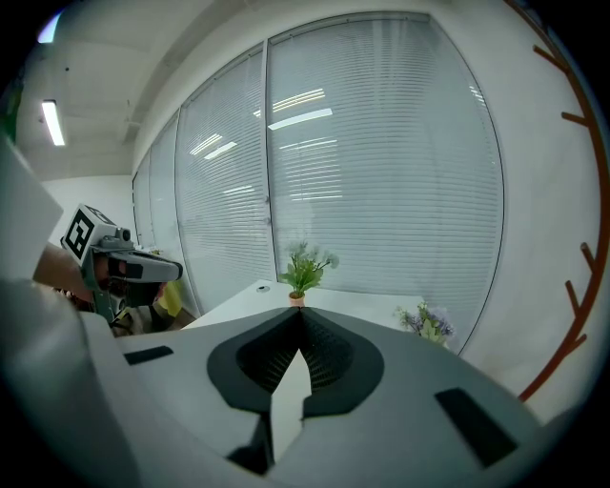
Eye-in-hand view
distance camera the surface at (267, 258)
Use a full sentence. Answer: From where the picture was taken, the surface at (267, 258) is about 29.3 inches away.
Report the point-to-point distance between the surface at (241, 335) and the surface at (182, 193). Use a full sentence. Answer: A string stretched from the surface at (241, 335) to the surface at (182, 193) would measure 56.2 inches.
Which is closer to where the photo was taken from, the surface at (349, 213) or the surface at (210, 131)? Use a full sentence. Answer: When the surface at (349, 213) and the surface at (210, 131) are compared by distance to the camera, the closer is the surface at (349, 213).
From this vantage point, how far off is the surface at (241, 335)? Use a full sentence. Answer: The surface at (241, 335) lies at roughly 2.5 inches from the camera.
